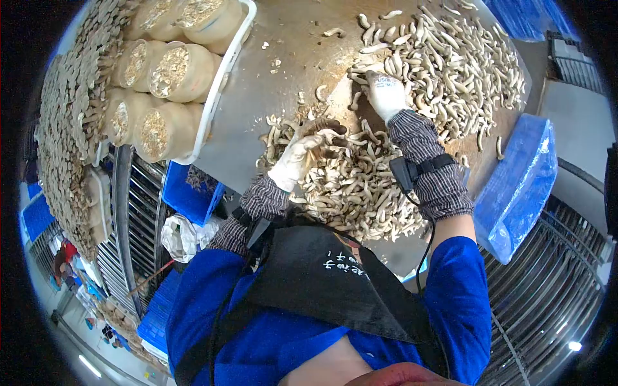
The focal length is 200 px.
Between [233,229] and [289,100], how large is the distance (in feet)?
1.084

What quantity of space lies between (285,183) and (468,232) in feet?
1.180

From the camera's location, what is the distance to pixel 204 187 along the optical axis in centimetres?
129.3

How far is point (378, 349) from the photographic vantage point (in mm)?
158

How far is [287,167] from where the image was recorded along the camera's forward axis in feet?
1.221

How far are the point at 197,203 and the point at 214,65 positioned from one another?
1.210 metres

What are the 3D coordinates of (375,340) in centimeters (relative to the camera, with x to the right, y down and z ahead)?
(6.2, 16.6, 16.9)

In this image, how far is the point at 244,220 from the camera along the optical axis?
364 millimetres

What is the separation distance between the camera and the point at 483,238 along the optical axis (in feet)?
1.806

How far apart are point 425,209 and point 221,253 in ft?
1.249

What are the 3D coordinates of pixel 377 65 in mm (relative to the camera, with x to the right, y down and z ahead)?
(150, -329, 417)

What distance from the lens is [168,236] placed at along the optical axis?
101.6 centimetres

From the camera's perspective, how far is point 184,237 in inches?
39.70

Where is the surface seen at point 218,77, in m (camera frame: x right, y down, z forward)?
(-0.225, -0.253, 0.337)

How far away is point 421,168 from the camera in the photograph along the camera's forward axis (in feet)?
1.082

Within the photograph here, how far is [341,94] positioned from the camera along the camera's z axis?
44.9cm
